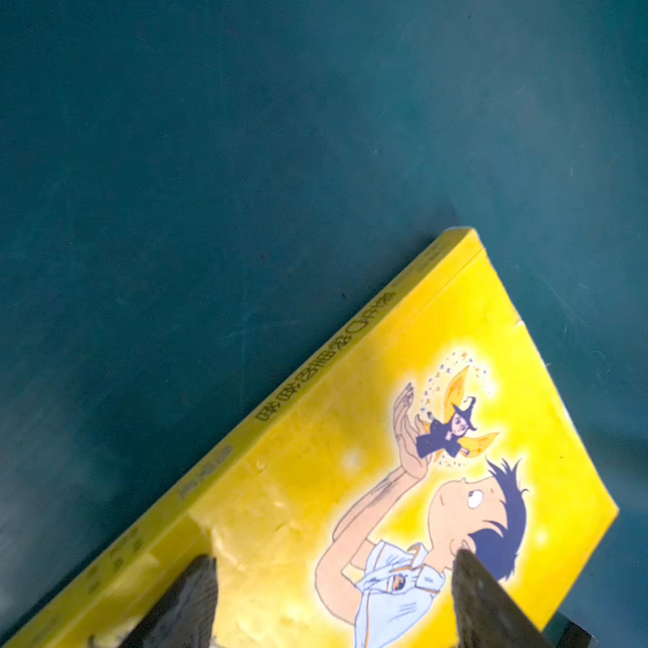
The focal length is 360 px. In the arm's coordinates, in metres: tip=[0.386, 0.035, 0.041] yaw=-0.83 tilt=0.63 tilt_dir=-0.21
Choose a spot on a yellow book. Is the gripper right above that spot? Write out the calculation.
Yellow book: at (383, 478)
Spot straight below the gripper: (315, 512)
Offset right in the picture ≈ 0.025 m
Offset up in the picture ≈ 0.005 m
Picture right, in the arm's axes = (cos(yaw), sin(yaw)) = (cos(-0.83), sin(-0.83)) = (0.675, -0.738)
Picture up, in the arm's axes = (-sin(yaw), cos(yaw)) = (0.738, 0.675)
Move = offset right × picture right + offset up × picture up = 0.025 × (0.675, -0.738) + 0.005 × (0.738, 0.675) = (0.021, -0.015) m
Target = tip + move = (0.386, 0.035) + (0.021, -0.015) = (0.407, 0.020) m
Length of the move = √(0.021² + (-0.015)²) = 0.026 m
Lined up (within 0.02 m)? 0.026 ≥ 0.02, so no
